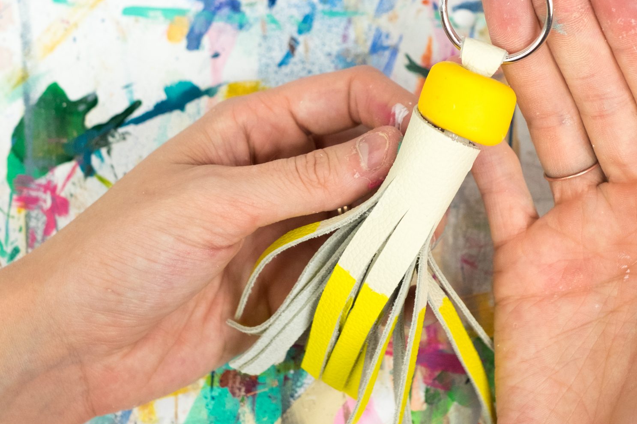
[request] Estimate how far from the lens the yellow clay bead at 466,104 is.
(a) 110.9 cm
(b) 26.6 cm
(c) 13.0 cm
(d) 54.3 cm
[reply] b
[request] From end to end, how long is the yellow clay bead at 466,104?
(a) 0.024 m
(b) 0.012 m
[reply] a
